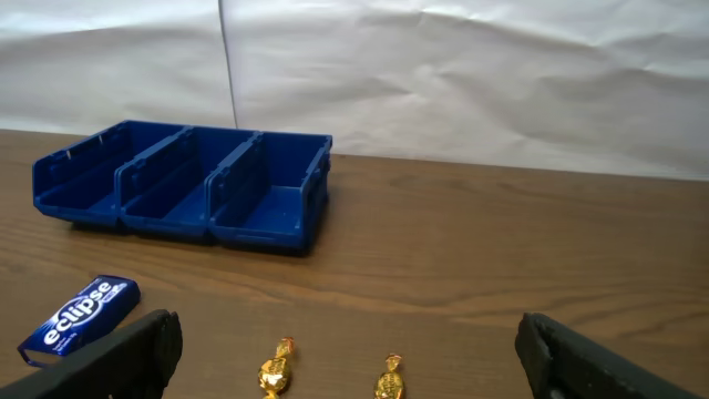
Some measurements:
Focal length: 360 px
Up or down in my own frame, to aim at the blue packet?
Down

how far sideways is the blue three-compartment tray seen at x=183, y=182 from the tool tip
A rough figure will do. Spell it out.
Left two hundred twenty-eight millimetres

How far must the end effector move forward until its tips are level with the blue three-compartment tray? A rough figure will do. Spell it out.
Three hundred fifty-one millimetres

